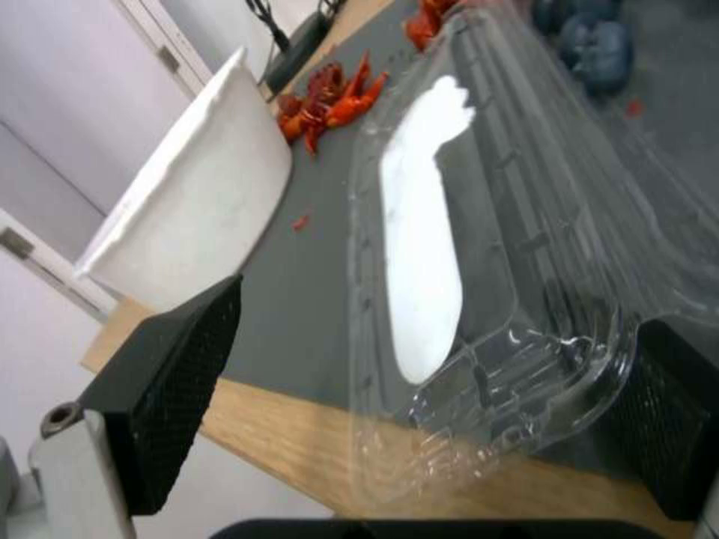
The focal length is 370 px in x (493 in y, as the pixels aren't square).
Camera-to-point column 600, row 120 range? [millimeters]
147
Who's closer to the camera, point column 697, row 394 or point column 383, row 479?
point column 697, row 394
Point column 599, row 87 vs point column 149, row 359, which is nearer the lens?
point column 149, row 359
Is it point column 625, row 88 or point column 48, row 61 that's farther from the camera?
point column 48, row 61
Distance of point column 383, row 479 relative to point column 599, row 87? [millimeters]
149
